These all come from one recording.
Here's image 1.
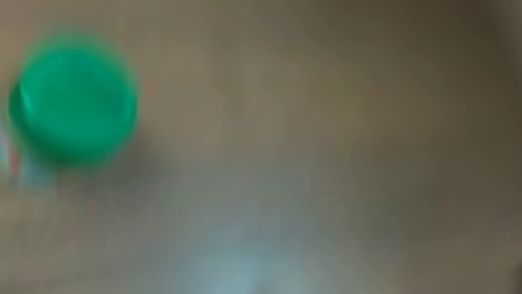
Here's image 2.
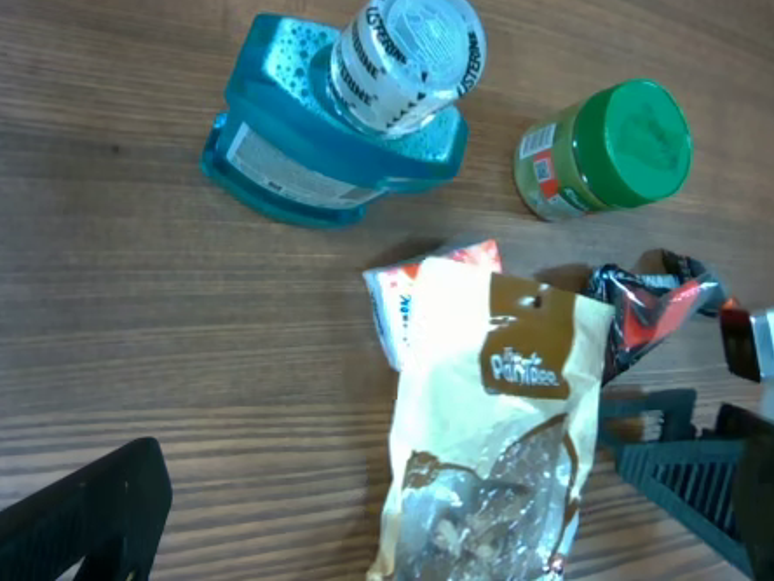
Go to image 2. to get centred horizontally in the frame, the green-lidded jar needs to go left.
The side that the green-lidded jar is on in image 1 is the left.
